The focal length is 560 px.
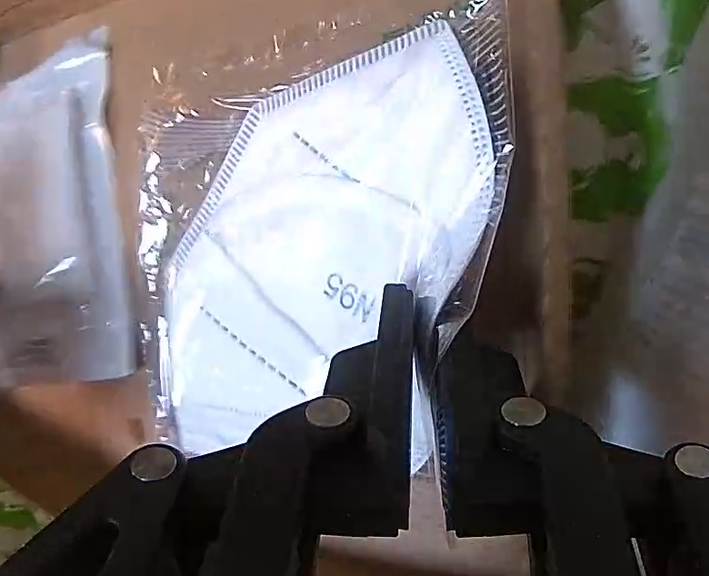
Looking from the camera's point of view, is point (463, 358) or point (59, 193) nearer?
point (463, 358)

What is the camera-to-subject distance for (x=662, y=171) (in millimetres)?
111

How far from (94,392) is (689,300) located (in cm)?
20.5

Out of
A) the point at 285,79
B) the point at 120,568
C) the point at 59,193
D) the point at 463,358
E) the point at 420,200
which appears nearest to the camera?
the point at 120,568

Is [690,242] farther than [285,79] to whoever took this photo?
No

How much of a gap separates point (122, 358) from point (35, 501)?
6.9cm

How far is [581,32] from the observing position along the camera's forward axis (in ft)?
0.386

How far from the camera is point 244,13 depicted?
6.17 inches

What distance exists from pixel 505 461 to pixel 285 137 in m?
0.102

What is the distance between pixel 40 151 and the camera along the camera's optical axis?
0.637 feet

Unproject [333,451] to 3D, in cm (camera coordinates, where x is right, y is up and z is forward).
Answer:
(-0.3, -2.4, 8.1)

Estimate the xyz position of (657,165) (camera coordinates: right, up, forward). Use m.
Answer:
(0.069, 0.026, 0.112)

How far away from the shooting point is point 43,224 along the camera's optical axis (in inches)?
7.57

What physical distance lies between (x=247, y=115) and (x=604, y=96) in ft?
0.322

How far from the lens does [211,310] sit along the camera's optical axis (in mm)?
161

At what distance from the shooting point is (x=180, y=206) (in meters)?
0.170

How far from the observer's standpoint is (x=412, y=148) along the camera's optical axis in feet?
0.401

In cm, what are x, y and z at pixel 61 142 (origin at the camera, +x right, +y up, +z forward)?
(-11.4, 5.0, 19.0)

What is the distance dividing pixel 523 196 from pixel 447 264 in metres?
0.024

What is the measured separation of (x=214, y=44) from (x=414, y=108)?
0.080 m

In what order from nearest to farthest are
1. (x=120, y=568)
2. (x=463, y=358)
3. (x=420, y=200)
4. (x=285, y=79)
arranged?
(x=120, y=568) < (x=463, y=358) < (x=420, y=200) < (x=285, y=79)

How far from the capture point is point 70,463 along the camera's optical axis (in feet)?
0.656

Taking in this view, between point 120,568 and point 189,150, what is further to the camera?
point 189,150
